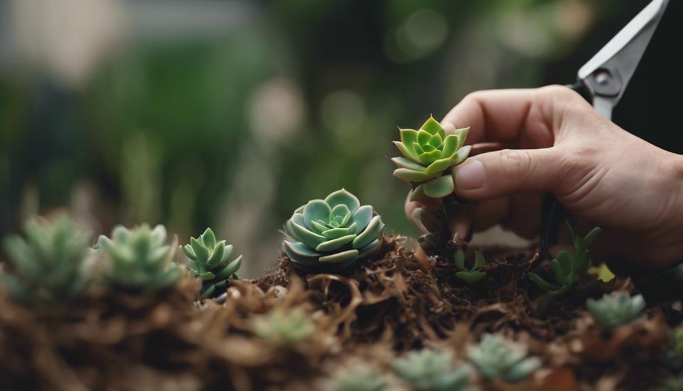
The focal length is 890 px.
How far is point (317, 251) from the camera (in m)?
0.468
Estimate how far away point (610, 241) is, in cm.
56.8
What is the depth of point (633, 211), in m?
0.526
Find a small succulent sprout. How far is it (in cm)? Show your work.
Position in the image: (333, 232)
Edges: (283, 244), (381, 220)
Span in pixels = √((381 - 283)² + (244 - 220)²) = 101 px
Real span ≈ 5.3 cm
Distance from the camera = focal length · real span / span in pixels = 890 · 5.3 / 101 = 46.7 cm
